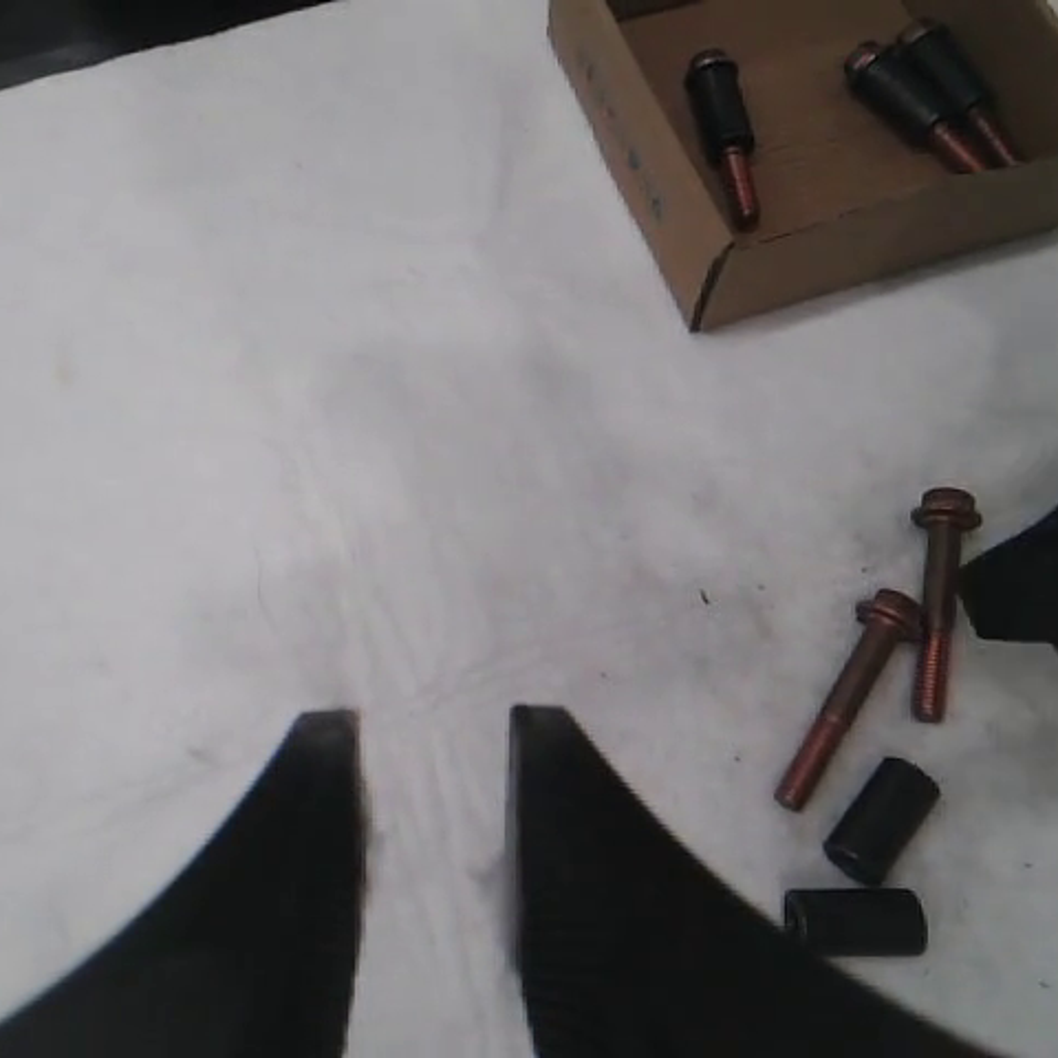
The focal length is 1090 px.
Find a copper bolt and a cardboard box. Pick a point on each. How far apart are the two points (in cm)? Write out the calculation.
Copper bolt: pixel (889, 616), depth: about 32.9 cm
Cardboard box: pixel (865, 208), depth: about 33.8 cm
Offset across the image: about 12.5 cm
Depth offset = 33.8 - 32.9 = 0.9 cm
Total distance = sqrt(offset across the image^2 + depth offset^2) = sqrt(12.5^2 + 0.9^2) = 12.5 cm
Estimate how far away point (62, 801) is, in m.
0.322
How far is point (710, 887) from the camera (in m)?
0.080
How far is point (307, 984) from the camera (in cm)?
7.8
